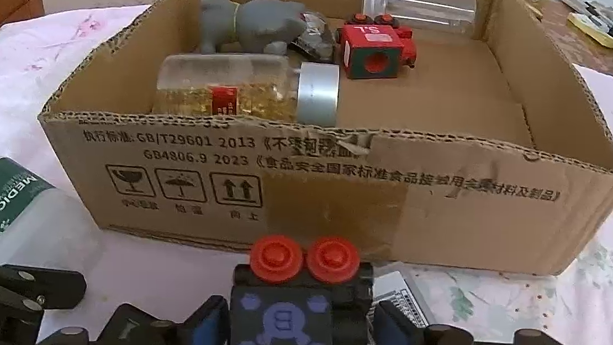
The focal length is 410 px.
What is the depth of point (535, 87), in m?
0.225
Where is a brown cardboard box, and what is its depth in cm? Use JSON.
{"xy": [486, 158], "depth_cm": 13.0}
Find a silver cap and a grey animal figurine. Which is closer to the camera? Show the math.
Silver cap: at (320, 80), depth ≈ 18.9 cm
Grey animal figurine: at (262, 25), depth ≈ 24.2 cm
Depths: 18.9 < 24.2
Closer: silver cap
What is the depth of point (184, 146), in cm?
14.4
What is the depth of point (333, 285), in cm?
13.1
